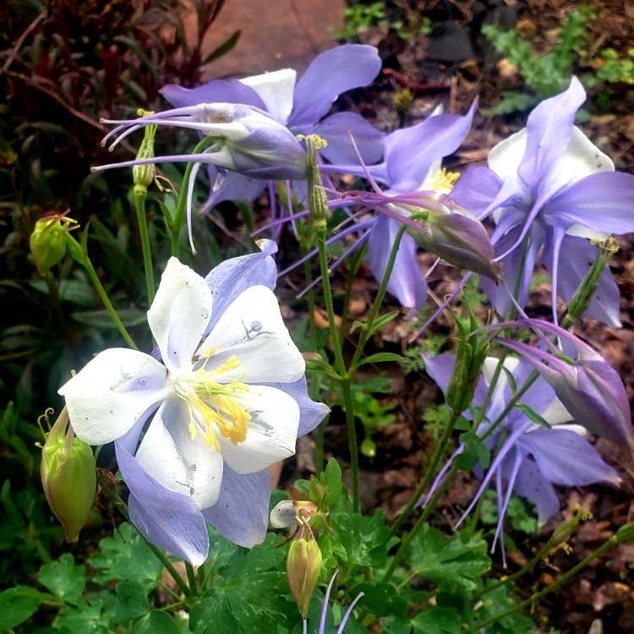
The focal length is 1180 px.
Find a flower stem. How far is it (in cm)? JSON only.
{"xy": [377, 302], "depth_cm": 32.1}
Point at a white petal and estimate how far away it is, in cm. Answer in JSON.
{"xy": [179, 314], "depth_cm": 26.9}
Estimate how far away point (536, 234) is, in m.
0.349
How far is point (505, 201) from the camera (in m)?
0.338
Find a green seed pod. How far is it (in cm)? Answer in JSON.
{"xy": [68, 477], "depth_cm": 26.3}
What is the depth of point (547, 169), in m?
0.333
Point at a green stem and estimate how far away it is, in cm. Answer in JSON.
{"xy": [554, 584], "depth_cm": 37.5}
